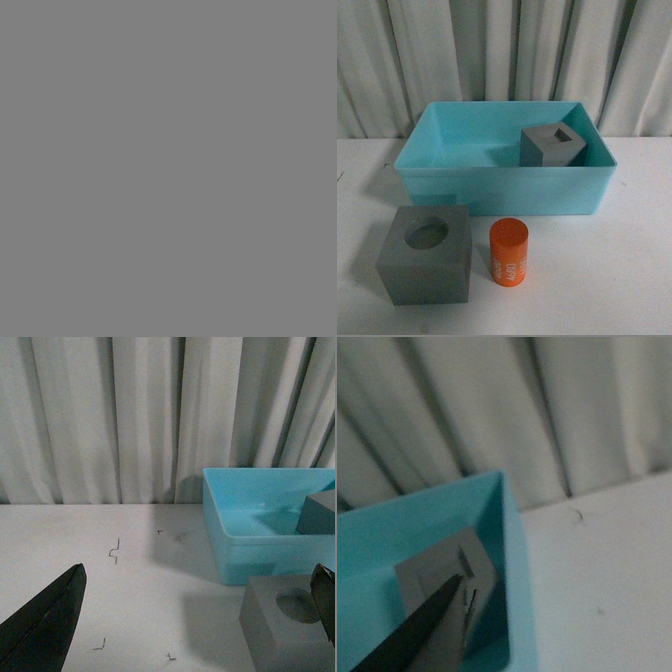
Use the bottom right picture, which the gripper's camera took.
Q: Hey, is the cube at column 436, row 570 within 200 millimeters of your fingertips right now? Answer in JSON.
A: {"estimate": false}
